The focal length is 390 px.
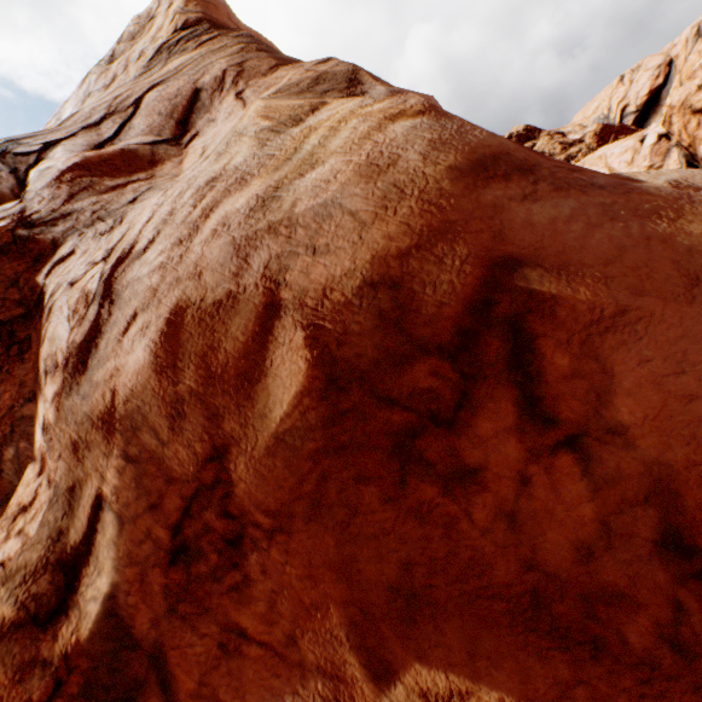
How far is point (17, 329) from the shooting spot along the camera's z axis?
683 cm

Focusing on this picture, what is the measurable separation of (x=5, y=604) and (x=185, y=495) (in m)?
2.92

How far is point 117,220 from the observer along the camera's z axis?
6842 mm

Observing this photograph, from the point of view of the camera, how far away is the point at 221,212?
469 centimetres

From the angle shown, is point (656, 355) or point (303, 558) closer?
point (656, 355)

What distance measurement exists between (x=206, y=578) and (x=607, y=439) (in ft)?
14.2

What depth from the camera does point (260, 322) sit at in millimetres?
4017

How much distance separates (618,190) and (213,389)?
454cm

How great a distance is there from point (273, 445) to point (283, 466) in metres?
0.24

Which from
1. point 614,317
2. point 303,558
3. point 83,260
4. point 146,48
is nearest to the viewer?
point 614,317

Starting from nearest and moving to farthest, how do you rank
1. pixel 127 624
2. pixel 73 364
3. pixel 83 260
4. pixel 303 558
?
pixel 303 558 → pixel 127 624 → pixel 73 364 → pixel 83 260

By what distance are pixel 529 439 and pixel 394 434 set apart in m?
1.14

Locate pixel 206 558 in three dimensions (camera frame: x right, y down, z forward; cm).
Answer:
(-165, 235, 439)

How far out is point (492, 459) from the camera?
11.3 feet

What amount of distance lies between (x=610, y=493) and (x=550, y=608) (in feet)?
3.74

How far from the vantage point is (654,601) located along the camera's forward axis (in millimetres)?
3277

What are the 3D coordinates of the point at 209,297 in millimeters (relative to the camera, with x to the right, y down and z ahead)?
(-1599, -602, 4292)

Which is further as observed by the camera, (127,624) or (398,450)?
(127,624)

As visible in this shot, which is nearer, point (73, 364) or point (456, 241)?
point (456, 241)

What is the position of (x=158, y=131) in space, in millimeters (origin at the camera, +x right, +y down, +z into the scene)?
(-4787, -5474, 9312)

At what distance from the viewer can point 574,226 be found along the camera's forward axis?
3.43 m

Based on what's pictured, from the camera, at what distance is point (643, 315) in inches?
123

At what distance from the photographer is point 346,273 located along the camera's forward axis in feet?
12.0
